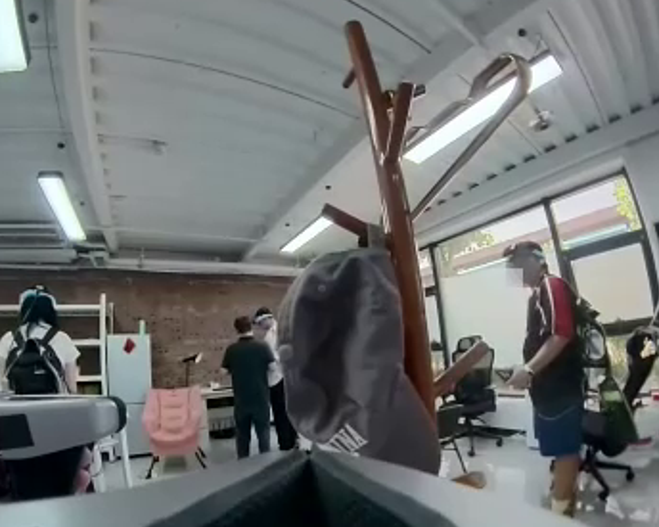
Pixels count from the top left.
Does the surface at x=39, y=252 or the surface at x=133, y=273 sit farther from the camera?
(A) the surface at x=39, y=252
(B) the surface at x=133, y=273
B
depth check: the surface at x=305, y=102 beyond the surface at x=138, y=230?
(A) Yes
(B) No
B
Which one is more distant from the lens: the surface at x=211, y=219 or the surface at x=330, y=110?
(A) the surface at x=211, y=219
(B) the surface at x=330, y=110
A
